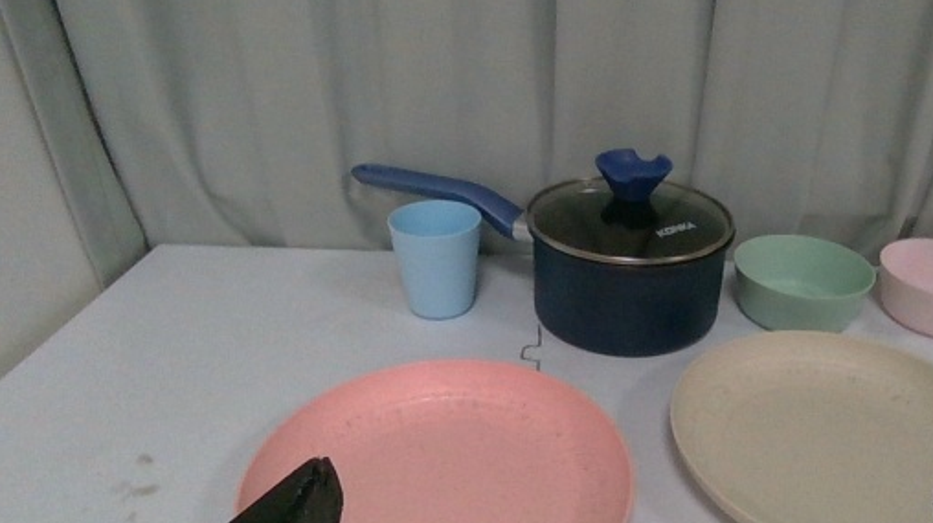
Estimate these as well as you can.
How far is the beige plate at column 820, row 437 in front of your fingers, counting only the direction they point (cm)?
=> 30.7 centimetres
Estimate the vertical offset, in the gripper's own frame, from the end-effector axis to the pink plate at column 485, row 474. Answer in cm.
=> Down 25.2 centimetres
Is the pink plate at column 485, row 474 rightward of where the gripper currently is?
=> Nope
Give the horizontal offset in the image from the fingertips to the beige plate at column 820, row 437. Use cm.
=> Right 16.9 centimetres
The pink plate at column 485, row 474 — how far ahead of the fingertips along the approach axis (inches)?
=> 10.8 inches
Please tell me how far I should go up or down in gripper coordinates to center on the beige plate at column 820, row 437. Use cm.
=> Down 25.1 centimetres
